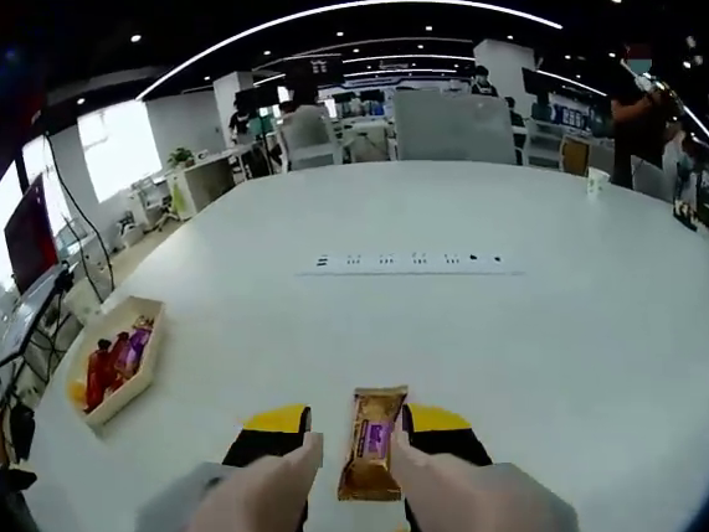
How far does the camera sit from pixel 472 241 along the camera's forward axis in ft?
1.157

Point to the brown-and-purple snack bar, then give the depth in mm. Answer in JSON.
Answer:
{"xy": [370, 443], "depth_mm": 137}

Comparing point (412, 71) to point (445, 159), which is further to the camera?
point (412, 71)

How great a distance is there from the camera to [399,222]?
426 millimetres

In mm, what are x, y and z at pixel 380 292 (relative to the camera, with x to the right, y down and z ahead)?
(29, 29, 287)

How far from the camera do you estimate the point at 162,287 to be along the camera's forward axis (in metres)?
0.368

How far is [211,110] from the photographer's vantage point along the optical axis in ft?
15.825

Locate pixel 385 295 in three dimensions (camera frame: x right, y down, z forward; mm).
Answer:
(34, 32, 281)

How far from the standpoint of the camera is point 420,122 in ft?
2.556

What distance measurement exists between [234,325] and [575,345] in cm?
36.2

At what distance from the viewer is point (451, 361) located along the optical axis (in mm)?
199

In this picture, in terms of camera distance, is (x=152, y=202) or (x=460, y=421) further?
(x=152, y=202)

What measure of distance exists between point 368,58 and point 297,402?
6.723 m

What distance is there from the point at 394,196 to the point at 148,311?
49.4cm

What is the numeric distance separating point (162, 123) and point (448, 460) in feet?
20.025

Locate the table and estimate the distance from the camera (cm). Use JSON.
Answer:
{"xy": [553, 336], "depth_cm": 19.4}

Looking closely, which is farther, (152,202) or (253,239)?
(152,202)

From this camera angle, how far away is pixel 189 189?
3.010 meters

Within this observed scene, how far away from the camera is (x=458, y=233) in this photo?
0.373 m
